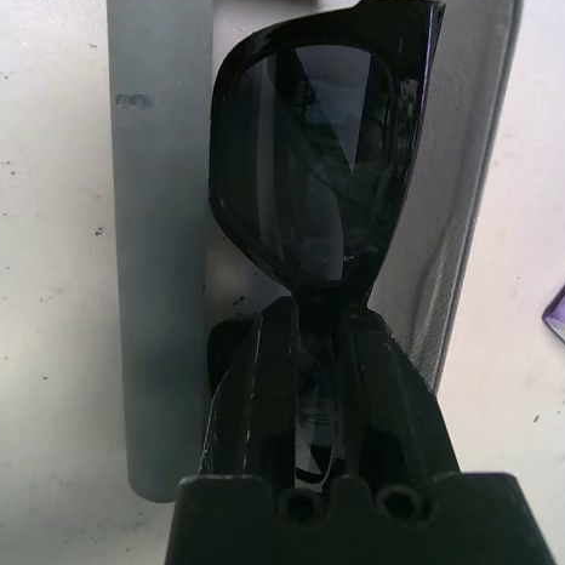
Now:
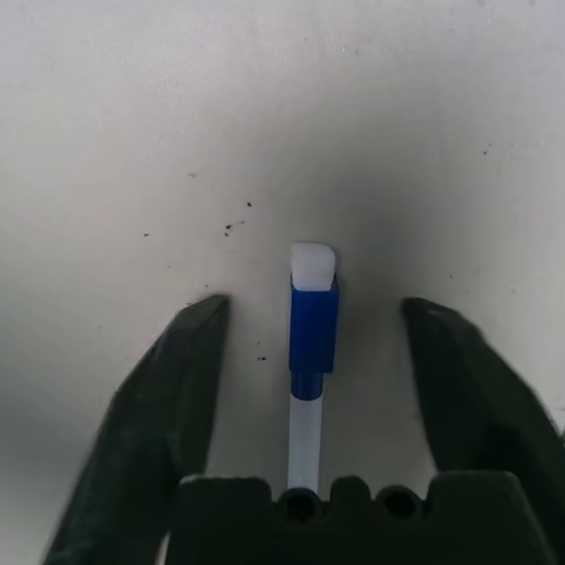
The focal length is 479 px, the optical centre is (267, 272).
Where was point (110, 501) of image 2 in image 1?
on the gripper
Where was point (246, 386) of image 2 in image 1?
out of view
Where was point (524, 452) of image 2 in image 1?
on the gripper
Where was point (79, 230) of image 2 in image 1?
out of view
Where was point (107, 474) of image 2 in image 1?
on the gripper
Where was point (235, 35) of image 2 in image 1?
out of view
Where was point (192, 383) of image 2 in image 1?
on the gripper
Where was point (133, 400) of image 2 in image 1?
on the gripper
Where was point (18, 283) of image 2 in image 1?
out of view
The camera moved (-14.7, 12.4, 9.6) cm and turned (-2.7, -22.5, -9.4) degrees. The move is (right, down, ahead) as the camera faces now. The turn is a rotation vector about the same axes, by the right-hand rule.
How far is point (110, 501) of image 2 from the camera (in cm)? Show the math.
Match in image 1: it moves with the camera, so can't triangulate
Estimated depth ≈ 6.3 cm
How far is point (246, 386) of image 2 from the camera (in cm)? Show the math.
Match in image 1: out of view, so can't triangulate
Estimated depth ≈ 13.2 cm
